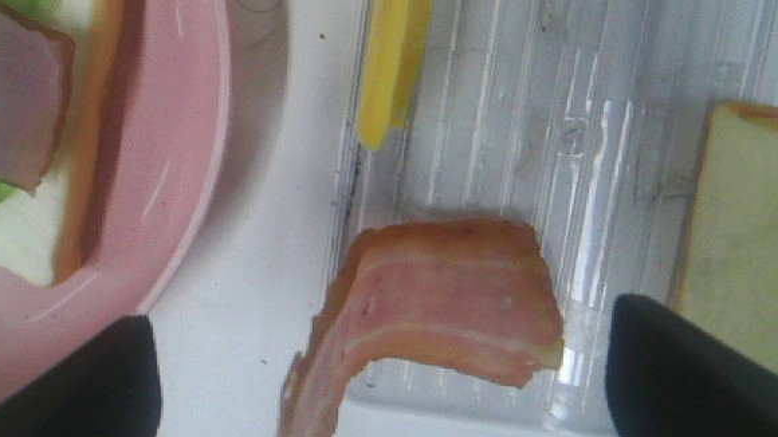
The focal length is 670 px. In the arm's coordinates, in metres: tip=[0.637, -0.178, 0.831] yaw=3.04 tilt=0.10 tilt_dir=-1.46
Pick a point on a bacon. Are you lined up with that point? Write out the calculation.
Bacon: at (447, 294)
Spot straight below the gripper: (372, 203)
Error right in the image ≈ 0.024 m
Error up in the image ≈ -0.024 m
Image right, in the arm's axes = (cos(yaw), sin(yaw)) = (cos(3.04), sin(3.04)) = (-0.995, 0.101)
Image up, in the arm's axes = (-sin(yaw), cos(yaw)) = (-0.101, -0.995)
Move = error right × image right + error up × image up = 0.024 × (-0.995, 0.101) + (-0.024) × (-0.101, -0.995) = (-0.021, 0.026) m
Target = tip + move = (0.637, -0.178) + (-0.021, 0.026) = (0.616, -0.152) m
Distance to move = √((-0.021)² + 0.026²) = 0.033 m
Lined up (within 0.02 m)? 0.033 ≥ 0.02, so no
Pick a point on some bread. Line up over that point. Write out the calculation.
Bread: at (30, 236)
Spot straight below the gripper: (372, 203)
Error right in the image ≈ -0.094 m
Error up in the image ≈ -0.003 m
Image right, in the arm's axes = (cos(yaw), sin(yaw)) = (cos(3.04), sin(3.04)) = (-0.995, 0.101)
Image up, in the arm's axes = (-sin(yaw), cos(yaw)) = (-0.101, -0.995)
Move = error right × image right + error up × image up = -0.094 × (-0.995, 0.101) + (-0.003) × (-0.101, -0.995) = (0.094, -0.007) m
Target = tip + move = (0.637, -0.178) + (0.094, -0.007) = (0.731, -0.185) m
Distance to move = √(0.094² + (-0.007)²) = 0.094 m
Lined up already (within 0.02 m)? 0.094 ≥ 0.02, so no
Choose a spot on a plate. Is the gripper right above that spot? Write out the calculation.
Plate: at (10, 330)
Spot straight below the gripper: (372, 203)
Error right in the image ≈ -0.109 m
Error up in the image ≈ -0.037 m
Image right, in the arm's axes = (cos(yaw), sin(yaw)) = (cos(3.04), sin(3.04)) = (-0.995, 0.101)
Image up, in the arm's axes = (-sin(yaw), cos(yaw)) = (-0.101, -0.995)
Move = error right × image right + error up × image up = -0.109 × (-0.995, 0.101) + (-0.037) × (-0.101, -0.995) = (0.112, 0.026) m
Target = tip + move = (0.637, -0.178) + (0.112, 0.026) = (0.749, -0.152) m
Distance to move = √(0.112² + 0.026²) = 0.115 m
Lined up (within 0.02 m)? 0.115 ≥ 0.02, so no
